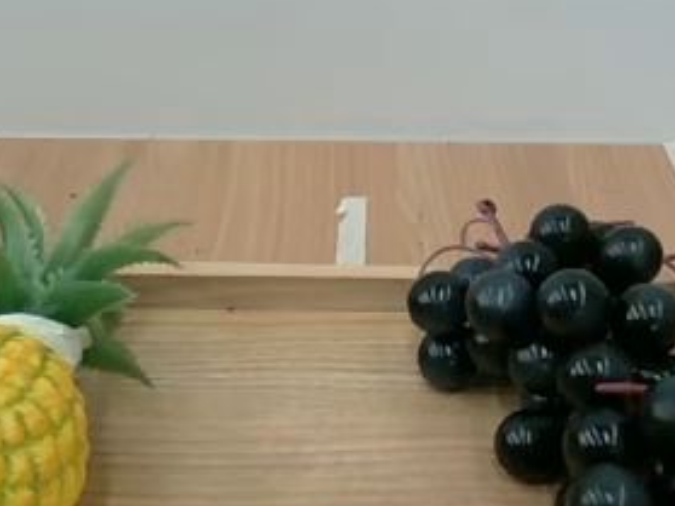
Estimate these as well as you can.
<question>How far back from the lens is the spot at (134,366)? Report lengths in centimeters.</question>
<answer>29.2 centimeters.</answer>
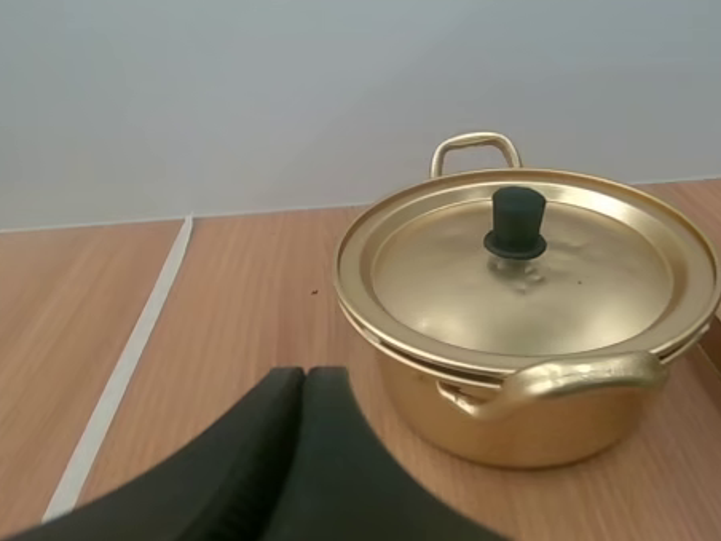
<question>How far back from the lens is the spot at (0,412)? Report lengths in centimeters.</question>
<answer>33.4 centimeters.</answer>
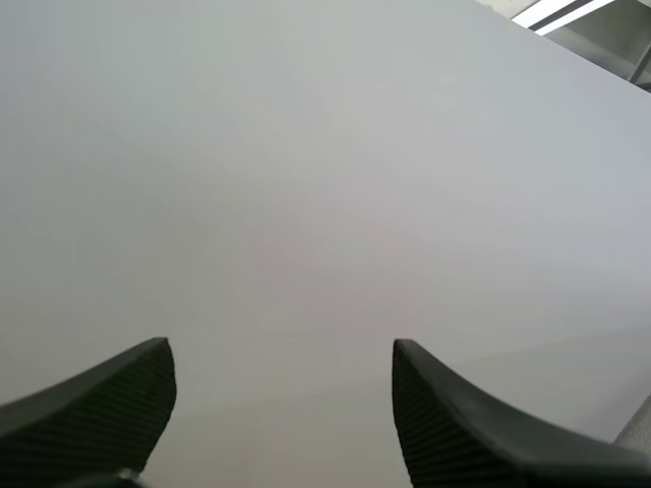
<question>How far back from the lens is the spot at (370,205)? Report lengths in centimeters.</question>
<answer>37.1 centimeters.</answer>
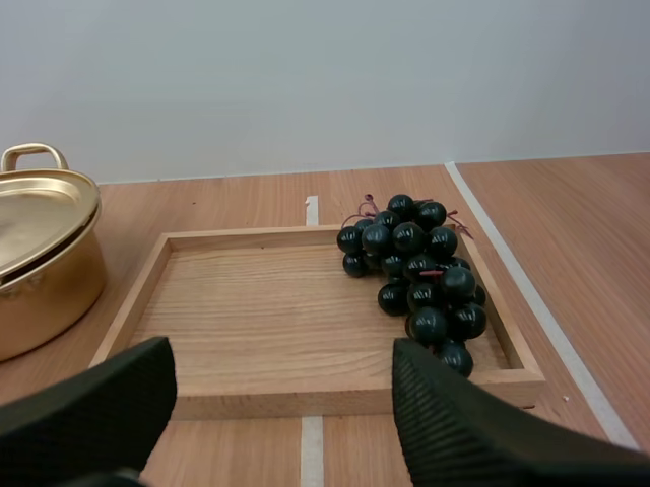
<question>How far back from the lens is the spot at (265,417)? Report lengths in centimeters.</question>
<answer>22.6 centimeters.</answer>
